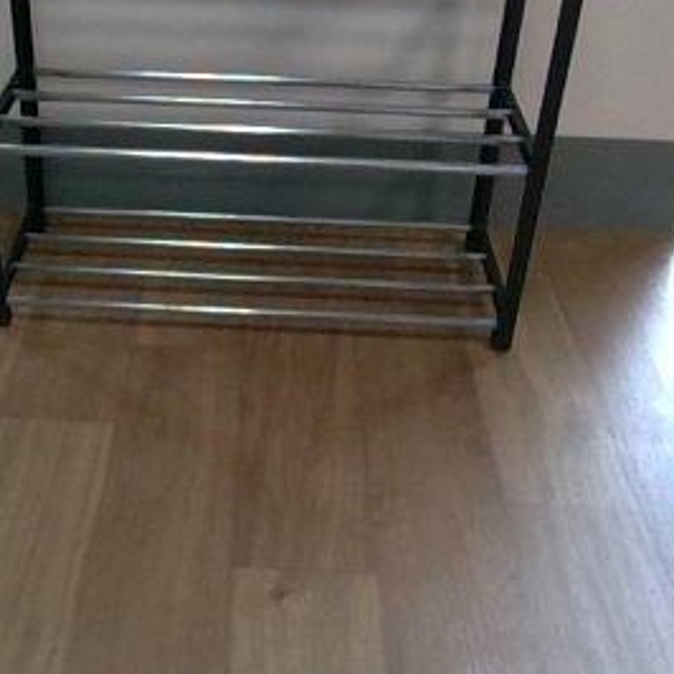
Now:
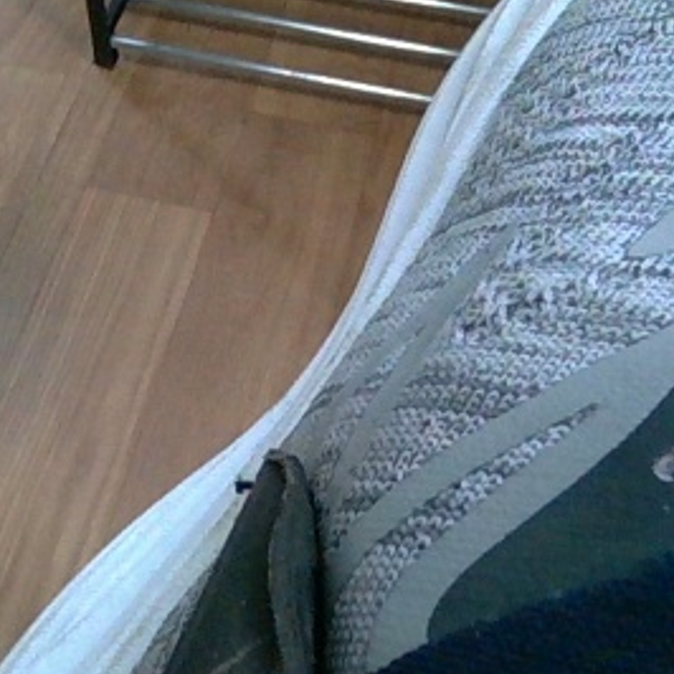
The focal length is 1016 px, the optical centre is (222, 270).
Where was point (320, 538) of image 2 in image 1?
on the gripper
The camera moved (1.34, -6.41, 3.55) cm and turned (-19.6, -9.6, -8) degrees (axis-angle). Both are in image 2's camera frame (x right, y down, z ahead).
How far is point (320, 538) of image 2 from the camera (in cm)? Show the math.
Match in image 1: it moves with the camera, so can't triangulate
Depth by eye ~ 8.6 cm
